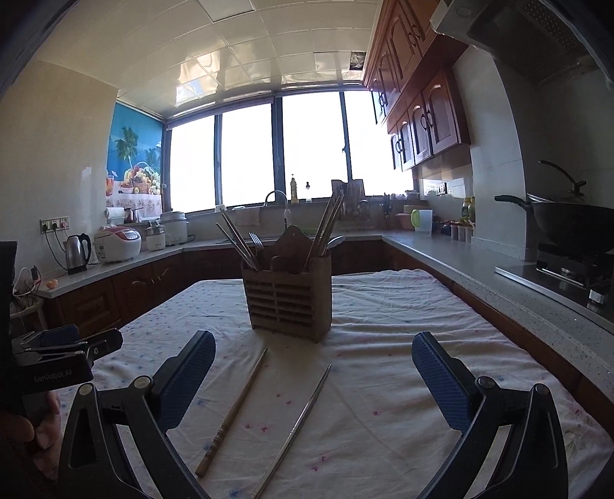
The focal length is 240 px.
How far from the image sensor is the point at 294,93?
1892 millimetres

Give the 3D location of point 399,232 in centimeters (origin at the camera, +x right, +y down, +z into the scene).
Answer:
(59.9, -21.4, 154.1)

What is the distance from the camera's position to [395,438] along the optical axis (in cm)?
16.3

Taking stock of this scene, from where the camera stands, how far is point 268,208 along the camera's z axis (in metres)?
1.970

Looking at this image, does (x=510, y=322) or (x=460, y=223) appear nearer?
(x=510, y=322)

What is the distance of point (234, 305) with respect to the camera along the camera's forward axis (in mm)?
540

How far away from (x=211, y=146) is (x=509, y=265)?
2.558 m

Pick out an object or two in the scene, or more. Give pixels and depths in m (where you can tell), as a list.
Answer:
- metal chopstick [296, 425]: 0.192 m
- wooden chopstick [232, 410]: 0.209 m
- wok [568, 222]
- wooden slatted utensil holder [288, 298]: 0.369 m

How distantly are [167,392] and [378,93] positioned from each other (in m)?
2.068

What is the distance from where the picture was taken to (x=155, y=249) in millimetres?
1494

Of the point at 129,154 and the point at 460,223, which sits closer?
the point at 460,223

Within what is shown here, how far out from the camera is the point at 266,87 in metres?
1.866

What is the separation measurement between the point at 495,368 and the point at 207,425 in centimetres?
35.5

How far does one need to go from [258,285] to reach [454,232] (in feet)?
3.484

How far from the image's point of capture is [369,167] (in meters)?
2.029

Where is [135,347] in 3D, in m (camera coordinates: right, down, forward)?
(-0.320, 0.153, 0.320)

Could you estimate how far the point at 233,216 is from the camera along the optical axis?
6.612 ft

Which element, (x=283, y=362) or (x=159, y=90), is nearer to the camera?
(x=283, y=362)
